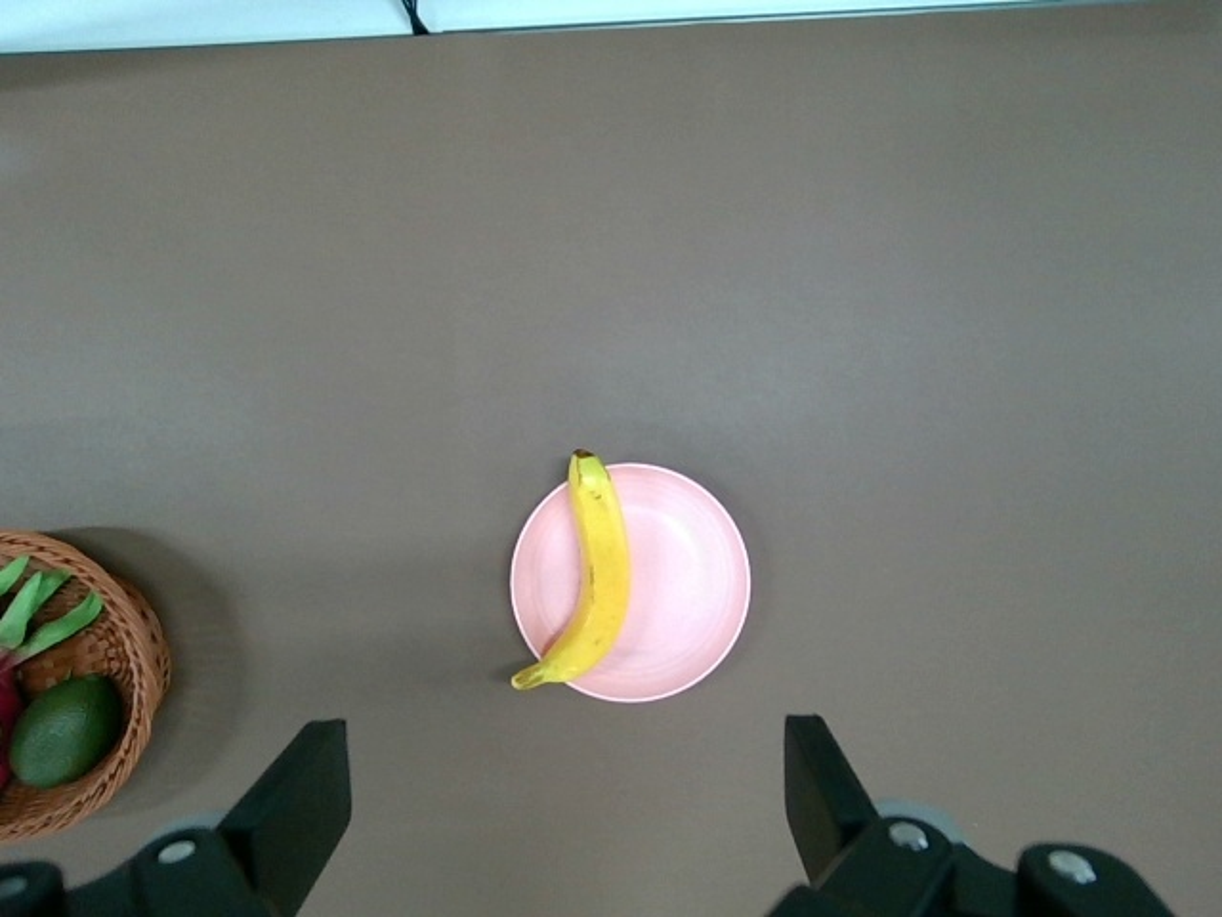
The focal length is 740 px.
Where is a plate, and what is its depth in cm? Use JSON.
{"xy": [682, 589], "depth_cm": 61.9}
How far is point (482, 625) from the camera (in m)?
0.631
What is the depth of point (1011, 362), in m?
0.622
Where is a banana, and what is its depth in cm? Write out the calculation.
Location: (594, 572)
Edges: (559, 683), (613, 482)
Size in pixels = √((613 - 559)² + (683 - 482)²) = 208 px
True size ≈ 16.5 cm
Distance from the camera = focal length × true size / size in pixels = 740 × 16.5 / 208 = 58.7 cm
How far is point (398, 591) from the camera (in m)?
0.632
